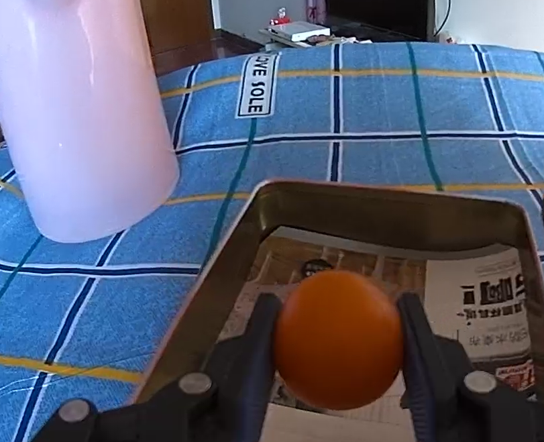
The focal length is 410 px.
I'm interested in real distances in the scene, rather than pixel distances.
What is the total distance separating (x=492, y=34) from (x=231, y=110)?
1.41 m

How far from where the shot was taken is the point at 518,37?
3.933ft

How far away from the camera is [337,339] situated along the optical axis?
0.10 metres

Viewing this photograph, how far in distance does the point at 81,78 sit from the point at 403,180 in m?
0.24

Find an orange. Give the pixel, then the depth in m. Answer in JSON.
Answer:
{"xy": [338, 339], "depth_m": 0.097}

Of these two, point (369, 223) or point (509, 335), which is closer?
point (509, 335)

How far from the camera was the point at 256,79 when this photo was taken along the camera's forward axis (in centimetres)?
39.2

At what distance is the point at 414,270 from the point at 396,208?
0.04 m

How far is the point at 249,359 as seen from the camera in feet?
0.30

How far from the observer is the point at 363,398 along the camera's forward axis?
97 millimetres

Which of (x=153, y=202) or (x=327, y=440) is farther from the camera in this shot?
(x=153, y=202)

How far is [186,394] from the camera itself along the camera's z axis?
79 mm

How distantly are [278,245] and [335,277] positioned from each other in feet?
0.46

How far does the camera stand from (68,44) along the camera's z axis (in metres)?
0.22

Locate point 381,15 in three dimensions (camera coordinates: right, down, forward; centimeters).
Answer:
(46.8, -92.7, 163.5)

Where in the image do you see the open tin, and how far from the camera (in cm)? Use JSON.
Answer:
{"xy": [390, 206], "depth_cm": 21.9}

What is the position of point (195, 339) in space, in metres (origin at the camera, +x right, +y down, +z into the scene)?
(-0.035, 0.052, 0.175)

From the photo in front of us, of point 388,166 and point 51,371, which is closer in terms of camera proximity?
point 51,371

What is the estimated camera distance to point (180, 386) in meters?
0.08
